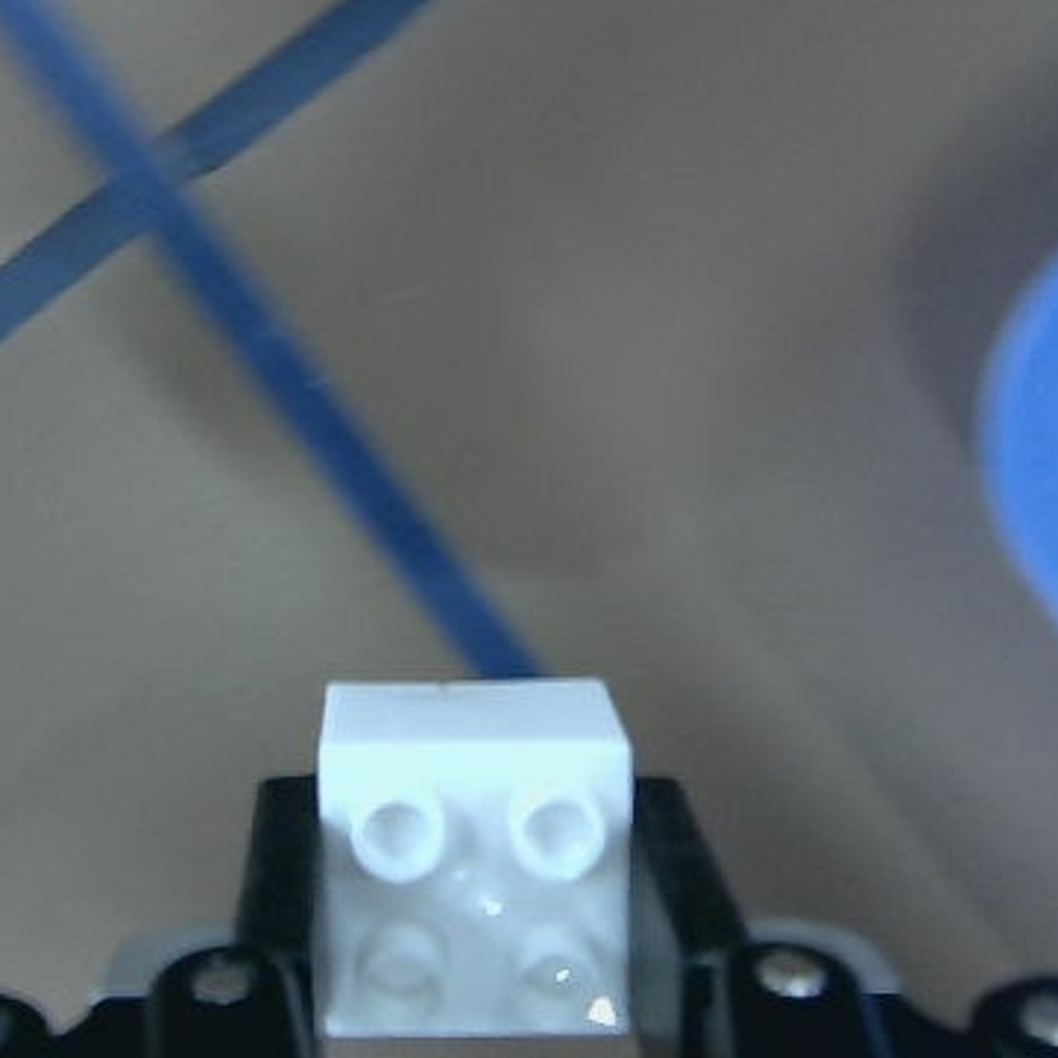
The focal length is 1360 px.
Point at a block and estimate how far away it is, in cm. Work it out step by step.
Location: (470, 795)
Edges: (323, 858), (625, 858)
Span in the image = 625 − 323 = 302 px
Physical span ≈ 3.2 cm
Depth = focal length × physical span / span in the image = 1360 × 3.2 / 302 = 14.4 cm
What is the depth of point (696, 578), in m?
0.236
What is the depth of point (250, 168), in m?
0.235
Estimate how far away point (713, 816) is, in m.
0.241
